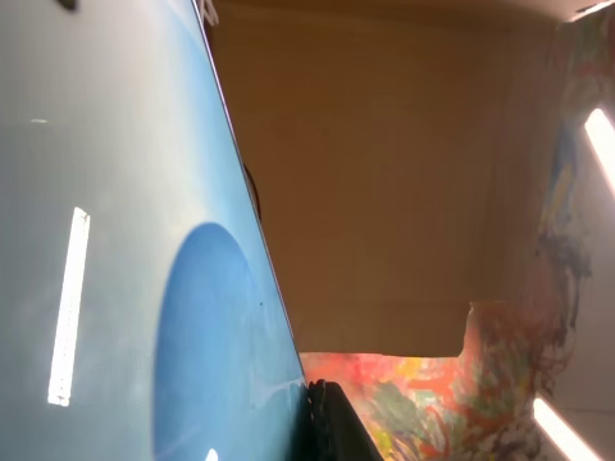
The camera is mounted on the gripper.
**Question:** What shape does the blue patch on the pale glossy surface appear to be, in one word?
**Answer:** Oval

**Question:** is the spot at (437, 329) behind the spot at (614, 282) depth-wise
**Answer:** no

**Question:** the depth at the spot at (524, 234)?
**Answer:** The spot at (524, 234) sits about 860 millimeters away.

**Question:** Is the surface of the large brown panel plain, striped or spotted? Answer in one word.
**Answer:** Plain

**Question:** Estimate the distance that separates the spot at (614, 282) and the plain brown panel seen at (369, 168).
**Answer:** Estimated: 2237 millimeters.

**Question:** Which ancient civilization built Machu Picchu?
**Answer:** The Inca

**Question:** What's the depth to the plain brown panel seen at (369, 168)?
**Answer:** 796 millimeters or so.

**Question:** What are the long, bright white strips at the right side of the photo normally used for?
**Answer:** Lighting a room

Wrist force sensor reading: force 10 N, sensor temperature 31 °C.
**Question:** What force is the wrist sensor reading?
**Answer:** The wrist sensor is reading a force of 10 N.

